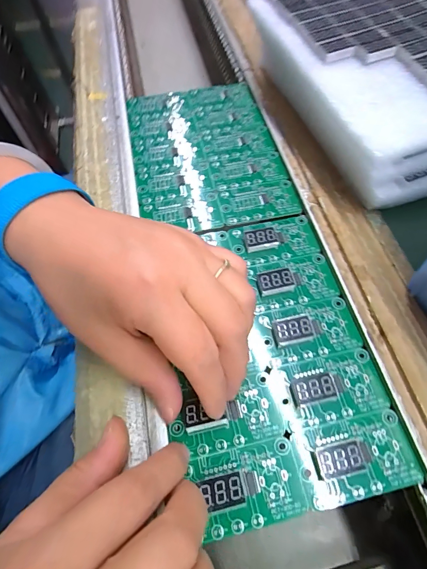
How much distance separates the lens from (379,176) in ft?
0.70

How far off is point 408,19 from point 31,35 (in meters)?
1.45

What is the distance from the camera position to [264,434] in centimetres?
18.2

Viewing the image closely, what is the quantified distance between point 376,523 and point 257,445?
12.6cm

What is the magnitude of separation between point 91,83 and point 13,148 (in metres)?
0.18

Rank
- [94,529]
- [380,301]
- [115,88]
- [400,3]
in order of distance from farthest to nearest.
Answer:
1. [115,88]
2. [400,3]
3. [380,301]
4. [94,529]

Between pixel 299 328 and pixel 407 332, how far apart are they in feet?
0.21

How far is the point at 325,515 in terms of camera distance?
9.95 inches

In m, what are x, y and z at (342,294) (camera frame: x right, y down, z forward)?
(0.086, 0.007, 0.221)

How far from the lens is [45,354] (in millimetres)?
366

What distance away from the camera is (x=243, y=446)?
0.18 m

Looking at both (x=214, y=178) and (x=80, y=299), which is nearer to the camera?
(x=80, y=299)

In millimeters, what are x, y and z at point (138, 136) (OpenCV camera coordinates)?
(-69, -137, 317)

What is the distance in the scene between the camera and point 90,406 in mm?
184

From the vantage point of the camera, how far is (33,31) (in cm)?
122.9

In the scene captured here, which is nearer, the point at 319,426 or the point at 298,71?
the point at 319,426

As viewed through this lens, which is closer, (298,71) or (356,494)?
(356,494)

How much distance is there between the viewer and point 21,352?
34.3cm

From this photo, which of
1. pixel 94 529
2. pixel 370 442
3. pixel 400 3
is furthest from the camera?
pixel 400 3

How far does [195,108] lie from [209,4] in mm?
232

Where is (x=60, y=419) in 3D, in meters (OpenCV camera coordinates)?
(-0.154, 0.137, 0.347)

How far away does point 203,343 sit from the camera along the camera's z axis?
0.14 m

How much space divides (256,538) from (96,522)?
0.581 feet
